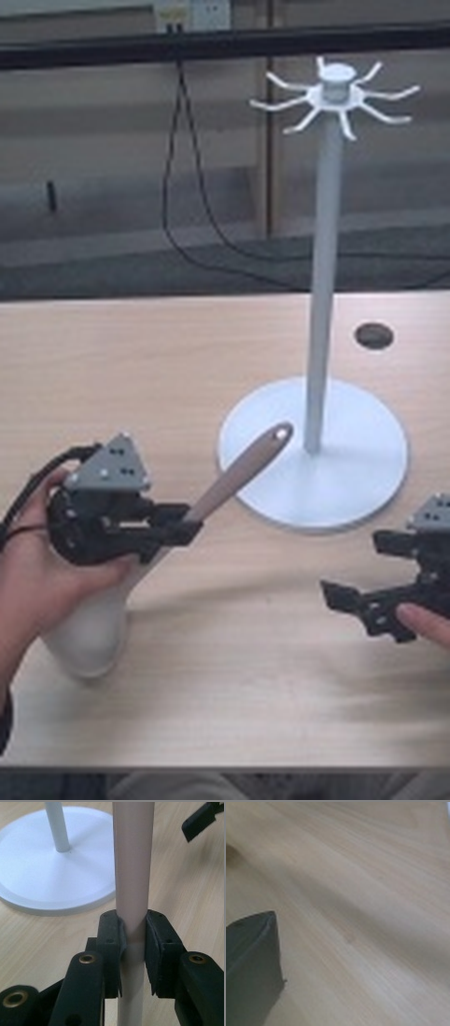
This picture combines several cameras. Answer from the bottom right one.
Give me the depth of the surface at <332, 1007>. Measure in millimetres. 167 millimetres
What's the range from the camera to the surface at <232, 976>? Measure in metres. 0.073 metres
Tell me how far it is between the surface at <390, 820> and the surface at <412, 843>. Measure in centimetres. 3.5 centimetres
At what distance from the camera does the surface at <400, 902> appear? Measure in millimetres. 190 millimetres
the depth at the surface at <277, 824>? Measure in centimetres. 29.7 centimetres
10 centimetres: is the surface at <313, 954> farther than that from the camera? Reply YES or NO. YES
